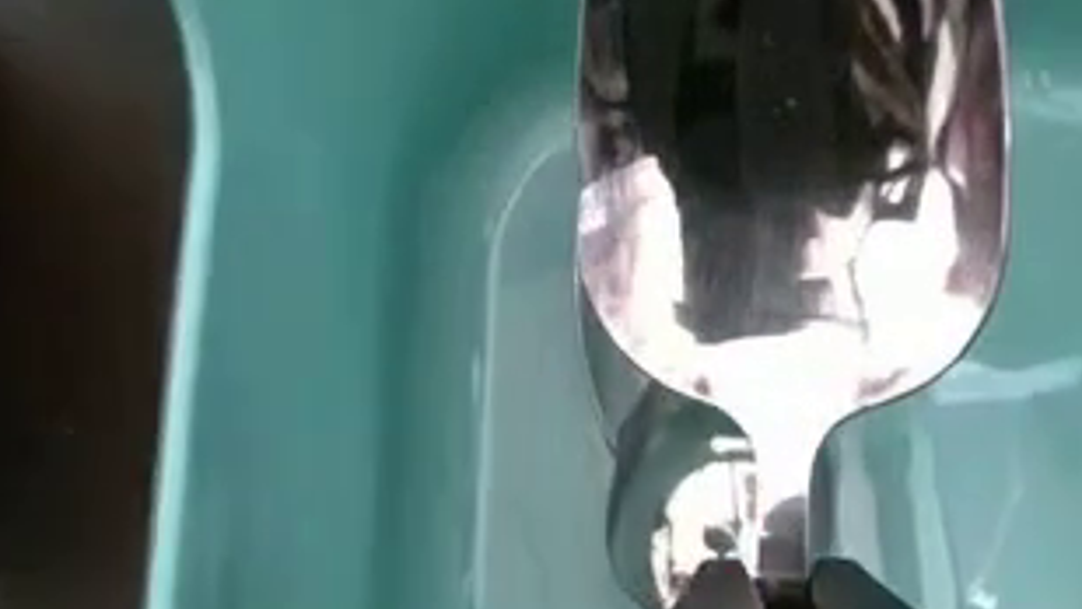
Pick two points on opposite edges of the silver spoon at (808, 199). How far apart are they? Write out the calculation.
Real size ~ 3.7 cm
Endpoints: (583, 199), (1003, 199)
Apparent size = 1003 - 583 = 420 px
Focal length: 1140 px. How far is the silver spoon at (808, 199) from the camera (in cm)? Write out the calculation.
Distance from the camera = focal length * real size / apparent size = 1140 * 3.7 / 420 = 10.0 cm
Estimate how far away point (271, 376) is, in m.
0.155
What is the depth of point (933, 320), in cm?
10.2
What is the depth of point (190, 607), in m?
0.132
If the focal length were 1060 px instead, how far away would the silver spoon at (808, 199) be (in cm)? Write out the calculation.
Distance from the camera = focal length * real size / apparent size = 1060 * 3.7 / 420 = 9.3 cm
